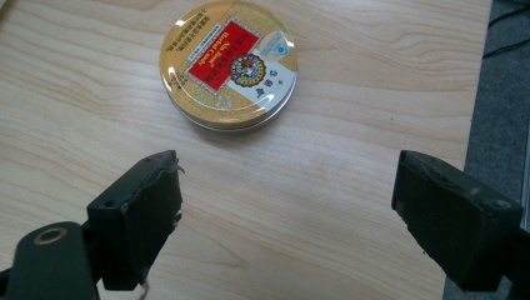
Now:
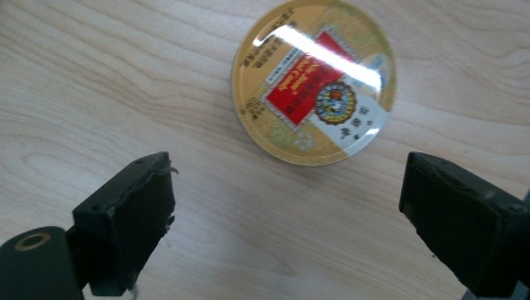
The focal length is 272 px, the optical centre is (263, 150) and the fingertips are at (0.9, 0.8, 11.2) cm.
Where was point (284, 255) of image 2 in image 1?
[231, 242]
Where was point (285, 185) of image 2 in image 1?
[224, 165]
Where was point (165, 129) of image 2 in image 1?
[112, 125]
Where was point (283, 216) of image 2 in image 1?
[225, 198]
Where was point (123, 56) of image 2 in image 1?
[81, 71]
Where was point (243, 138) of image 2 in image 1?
[181, 126]
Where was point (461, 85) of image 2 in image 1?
[369, 65]
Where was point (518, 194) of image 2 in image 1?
[458, 154]
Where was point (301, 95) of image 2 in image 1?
[218, 67]
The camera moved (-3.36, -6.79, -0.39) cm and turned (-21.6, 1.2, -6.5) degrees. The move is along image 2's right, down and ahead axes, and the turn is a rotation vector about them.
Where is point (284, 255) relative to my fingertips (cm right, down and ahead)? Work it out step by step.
In image 1: (231, 242)
Lens distortion: small
Corrected for the turn = (231, 242) rotated by (21.6, -1.2, 6.5) degrees = (223, 132)
Shift in y = 132 - 255 = -123 px
Pixels from centre = 132 - 150 = -18 px
Depth = (focal length * move down - pixels from centre * move ahead) / shift = (272 * (-6.79) - (-18) * (-0.39)) / (-123) = (-1846.88 - 7.02) / (-123) = -1853.9 / (-123) = 15.1 cm
Right of the camera = (x - centre x) * depth / focal length = (284 - 263) * 15.1 / 272 = 1.2 cm
Down from the camera = (y - centre y) * depth / focal length = (255 - 150) * 15.1 / 272 = 5.8 cm
Offset = (right, down, depth) - fingertips = (1.2, 5.8, 15.1) - (0.9, 0.8, 11.2) = (0.3, 5.0, 3.9) cm
Would the fingertips close on that exact spot? no
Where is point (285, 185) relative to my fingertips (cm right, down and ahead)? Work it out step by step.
In image 1: (224, 165)
Lens distortion: small
Corrected for the turn = (224, 165) rotated by (21.6, -1.2, 6.5) degrees = (220, 54)
Shift in y = 54 - 185 = -131 px
Pixels from centre = 54 - 150 = -96 px
Depth = (focal length * move down - pixels from centre * move ahead) / shift = (272 * (-6.79) - (-96) * (-0.39)) / (-131) = (-1846.88 - 37.44) / (-131) = -1884.32 / (-131) = 14.4 cm
Right of the camera = (x - centre x) * depth / focal length = (285 - 263) * 14.4 / 272 = 1.2 cm
Down from the camera = (y - centre y) * depth / focal length = (185 - 150) * 14.4 / 272 = 1.9 cm
Offset = (right, down, depth) - fingertips = (1.2, 1.9, 14.4) - (0.9, 0.8, 11.2) = (0.3, 1.1, 3.2) cm
Would the fingertips close on that exact spot? no
